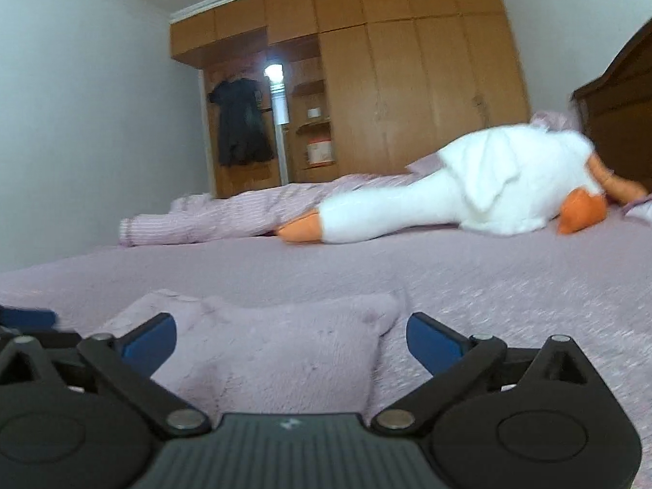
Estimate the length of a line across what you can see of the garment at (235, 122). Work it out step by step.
Physical span ≈ 44.4 cm
Opposite edges: (218, 125), (262, 118)
Span in the image = √((262 − 218)² + (125 − 118)²) = 45 px
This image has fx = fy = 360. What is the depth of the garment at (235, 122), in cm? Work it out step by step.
Depth = focal length × physical span ÷ span in the image = 360 × 44.4 ÷ 45 = 355.2 cm
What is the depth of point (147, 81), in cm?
296.0
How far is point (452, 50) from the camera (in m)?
2.437
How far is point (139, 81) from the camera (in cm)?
285.5
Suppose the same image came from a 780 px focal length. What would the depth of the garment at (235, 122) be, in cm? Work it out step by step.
Depth = focal length × physical span ÷ span in the image = 780 × 44.4 ÷ 45 = 769.6 cm
